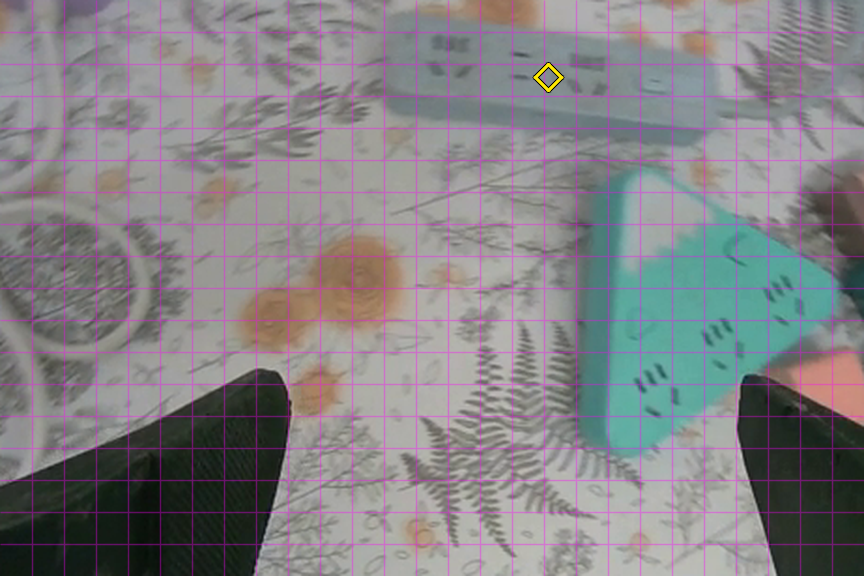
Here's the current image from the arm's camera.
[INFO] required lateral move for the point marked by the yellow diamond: Right.
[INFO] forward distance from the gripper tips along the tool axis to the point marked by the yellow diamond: 23.7 centimetres.
